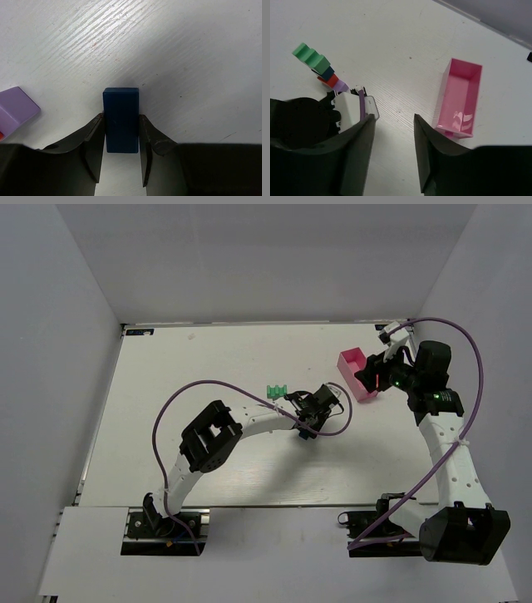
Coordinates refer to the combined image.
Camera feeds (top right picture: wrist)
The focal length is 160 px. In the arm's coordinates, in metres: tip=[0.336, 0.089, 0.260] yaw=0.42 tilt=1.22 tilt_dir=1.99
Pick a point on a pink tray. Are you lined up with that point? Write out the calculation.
Pink tray: at (460, 98)
Where the gripper would land if lowered straight down: (398, 140)
Error right in the image ≈ 0.159 m
Error up in the image ≈ 0.108 m
Image right, in the arm's axes = (cos(yaw), sin(yaw)) = (cos(0.42), sin(0.42)) = (0.913, 0.408)
Image up, in the arm's axes = (-sin(yaw), cos(yaw)) = (-0.408, 0.913)
Move = error right · image right + error up · image up = 0.159 · (0.913, 0.408) + 0.108 · (-0.408, 0.913) = (0.101, 0.163) m
Target = tip + move = (0.336, 0.089) + (0.101, 0.163) = (0.437, 0.252) m
Distance to move = √(0.101² + 0.163²) = 0.192 m
Lined up (within 0.02 m)? 0.192 ≥ 0.02, so no
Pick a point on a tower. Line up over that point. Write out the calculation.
Tower: at (321, 70)
Where the gripper would land if lowered straight down: (398, 140)
Error right in the image ≈ -0.151 m
Error up in the image ≈ 0.123 m
Image right, in the arm's axes = (cos(yaw), sin(yaw)) = (cos(0.42), sin(0.42)) = (0.913, 0.408)
Image up, in the arm's axes = (-sin(yaw), cos(yaw)) = (-0.408, 0.913)
Move = error right · image right + error up · image up = -0.151 · (0.913, 0.408) + 0.123 · (-0.408, 0.913) = (-0.188, 0.051) m
Target = tip + move = (0.336, 0.089) + (-0.188, 0.051) = (0.148, 0.140) m
Distance to move = √((-0.188)² + 0.051²) = 0.195 m
Lined up already (within 0.02 m)? 0.195 ≥ 0.02, so no
